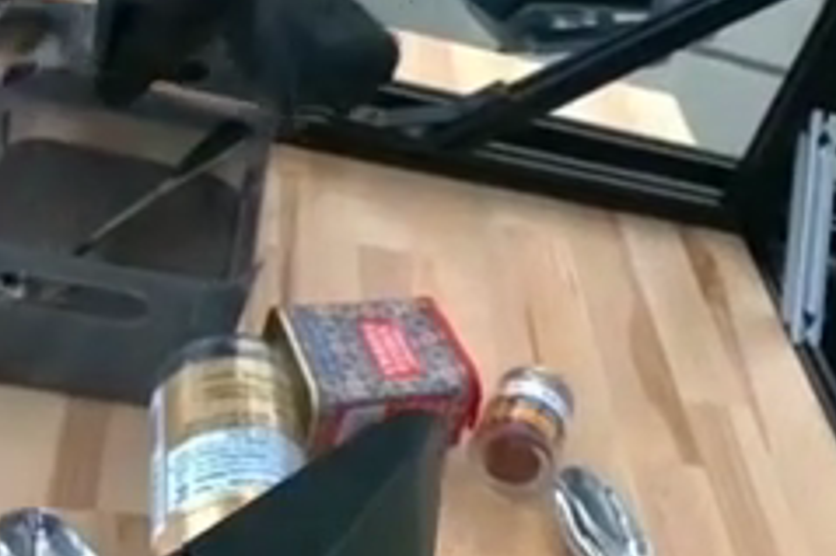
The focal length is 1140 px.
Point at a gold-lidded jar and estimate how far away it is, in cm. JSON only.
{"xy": [229, 410], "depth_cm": 43.1}
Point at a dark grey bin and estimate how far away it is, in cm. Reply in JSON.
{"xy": [40, 316], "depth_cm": 44.7}
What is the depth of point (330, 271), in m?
0.611
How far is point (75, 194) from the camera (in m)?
0.579
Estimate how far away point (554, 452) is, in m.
0.527
